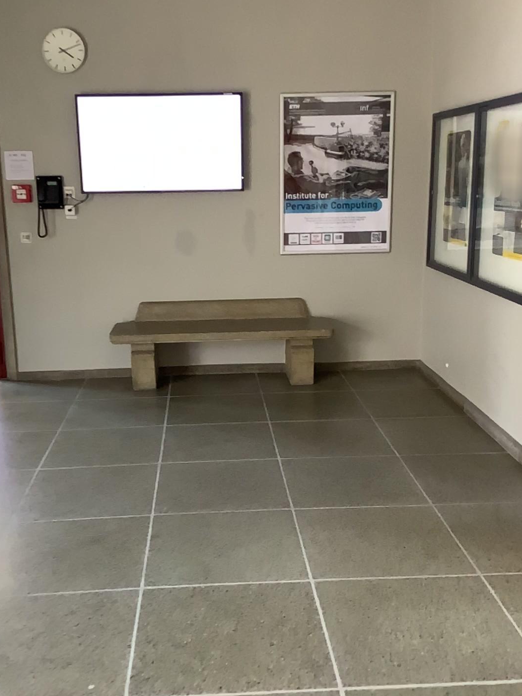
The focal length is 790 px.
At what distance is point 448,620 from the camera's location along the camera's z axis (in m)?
2.92

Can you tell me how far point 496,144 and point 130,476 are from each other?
2.79m

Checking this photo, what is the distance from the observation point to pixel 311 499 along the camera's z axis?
3.98m

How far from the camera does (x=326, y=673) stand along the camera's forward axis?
2.63 meters

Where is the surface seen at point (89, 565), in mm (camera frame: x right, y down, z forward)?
(-725, 921, 3341)

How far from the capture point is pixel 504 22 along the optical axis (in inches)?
175

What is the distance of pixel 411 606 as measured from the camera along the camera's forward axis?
3.02 meters

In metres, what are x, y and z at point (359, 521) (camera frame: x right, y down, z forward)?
(0.46, 0.81, 3.73)

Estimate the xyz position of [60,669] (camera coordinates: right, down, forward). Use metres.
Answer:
(-0.68, 1.08, 2.66)

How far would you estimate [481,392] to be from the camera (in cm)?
494

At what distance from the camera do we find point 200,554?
3.42 meters

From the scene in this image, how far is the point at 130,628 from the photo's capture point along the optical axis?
9.47 ft

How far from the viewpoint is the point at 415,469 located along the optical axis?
171 inches
